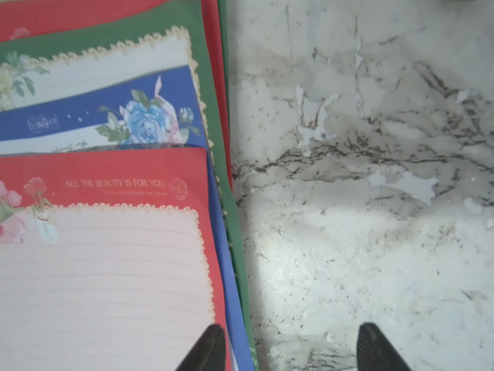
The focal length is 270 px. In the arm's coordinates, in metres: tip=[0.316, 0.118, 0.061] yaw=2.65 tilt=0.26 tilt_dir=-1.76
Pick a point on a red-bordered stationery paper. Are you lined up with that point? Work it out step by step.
Red-bordered stationery paper: at (73, 240)
Going straight down, the gripper lands at: (293, 263)
Error right in the image ≈ -0.125 m
Error up in the image ≈ 0.008 m
Image right, in the arm's axes = (cos(yaw), sin(yaw)) = (cos(2.65), sin(2.65)) = (-0.882, 0.472)
Image up, in the arm's axes = (-sin(yaw), cos(yaw)) = (-0.472, -0.882)
Move = error right × image right + error up × image up = -0.125 × (-0.882, 0.472) + 0.008 × (-0.472, -0.882) = (0.106, -0.066) m
Target = tip + move = (0.316, 0.118) + (0.106, -0.066) = (0.422, 0.052) m
Length of the move = √(0.106² + (-0.066)²) = 0.125 m
Lined up (within 0.02 m)? 0.125 ≥ 0.02, so no
